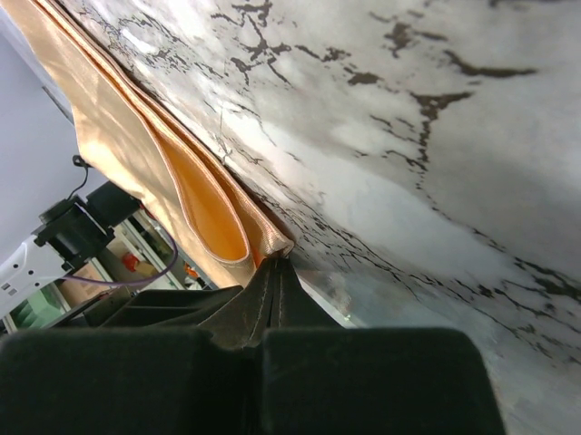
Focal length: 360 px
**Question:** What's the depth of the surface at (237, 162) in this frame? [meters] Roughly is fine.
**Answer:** 0.11 m

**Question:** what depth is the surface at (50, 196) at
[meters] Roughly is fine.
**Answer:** 0.78 m

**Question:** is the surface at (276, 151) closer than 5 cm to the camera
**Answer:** no

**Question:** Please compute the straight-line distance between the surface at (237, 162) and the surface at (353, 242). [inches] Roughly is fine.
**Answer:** 2 in

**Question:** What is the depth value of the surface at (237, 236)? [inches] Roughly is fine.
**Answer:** 6 in

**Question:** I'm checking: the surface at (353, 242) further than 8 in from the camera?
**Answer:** no

